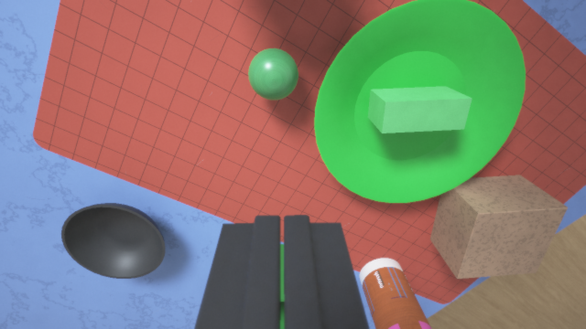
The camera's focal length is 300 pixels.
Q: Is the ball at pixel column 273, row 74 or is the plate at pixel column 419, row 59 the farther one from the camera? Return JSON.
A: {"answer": "plate"}
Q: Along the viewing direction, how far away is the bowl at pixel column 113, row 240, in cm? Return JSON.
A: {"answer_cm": 35.1}
